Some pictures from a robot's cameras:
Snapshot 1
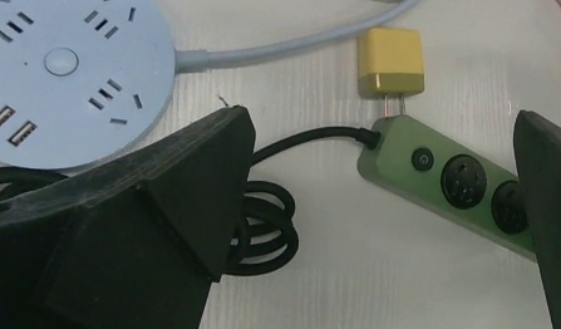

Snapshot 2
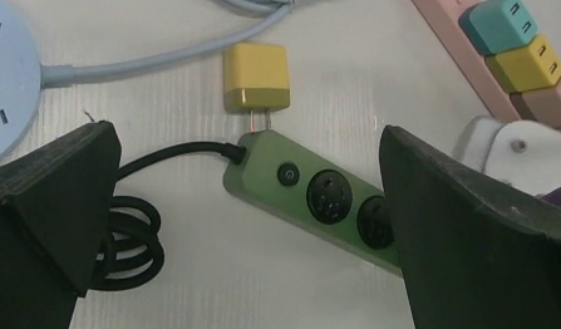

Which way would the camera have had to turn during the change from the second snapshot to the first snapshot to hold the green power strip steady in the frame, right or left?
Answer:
right
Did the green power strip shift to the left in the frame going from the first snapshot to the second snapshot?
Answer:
yes
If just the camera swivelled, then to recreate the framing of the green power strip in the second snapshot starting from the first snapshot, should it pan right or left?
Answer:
right
